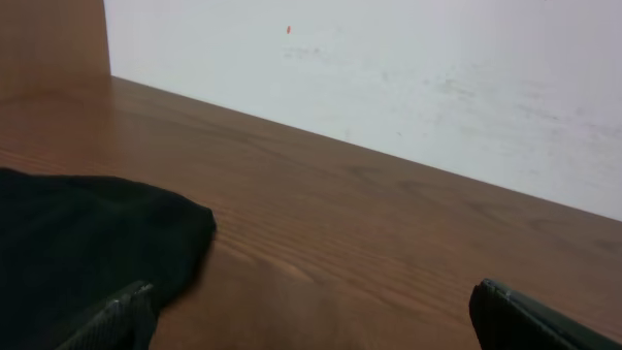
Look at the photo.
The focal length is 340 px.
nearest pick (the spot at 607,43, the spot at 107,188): The spot at 107,188.
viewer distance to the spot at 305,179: 486 mm.
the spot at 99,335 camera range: 71 mm.
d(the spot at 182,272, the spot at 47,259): 90 mm.
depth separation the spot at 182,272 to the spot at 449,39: 239 mm.
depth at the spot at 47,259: 230 mm.
